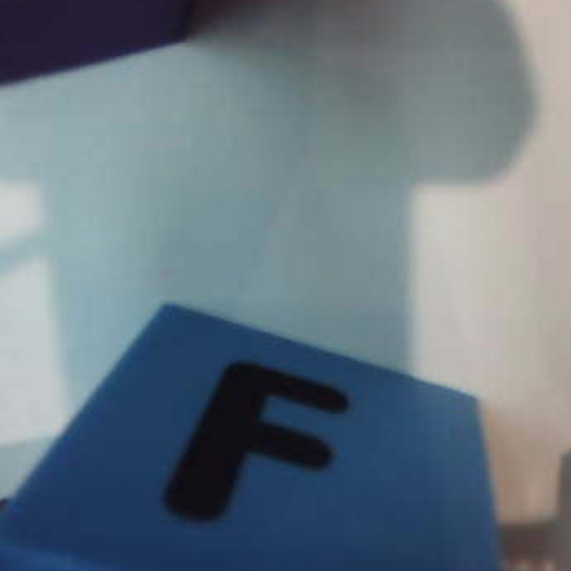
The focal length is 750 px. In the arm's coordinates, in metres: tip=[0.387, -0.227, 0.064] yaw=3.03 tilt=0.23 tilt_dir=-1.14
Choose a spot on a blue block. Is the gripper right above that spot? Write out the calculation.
Blue block: at (254, 494)
Spot straight below the gripper: (348, 415)
Offset right in the image ~ -0.003 m
Offset up in the image ~ 0.013 m (measured parallel to the ground, though from here the point appears below the landing spot)
Image right, in the arm's axes = (cos(yaw), sin(yaw)) = (cos(3.03), sin(3.03)) = (-0.994, 0.111)
Image up, in the arm's axes = (-sin(yaw), cos(yaw)) = (-0.111, -0.994)
Move = offset right * image right + offset up * image up = -0.003 * (-0.994, 0.111) + 0.013 * (-0.111, -0.994) = (0.002, -0.013) m
Goal = tip + move = (0.387, -0.227) + (0.002, -0.013) = (0.389, -0.240) m
Length of the move = sqrt(0.002**2 + (-0.013)**2) = 0.013 m
Lined up (within 0.02 m)? 0.013 < 0.02, so yes
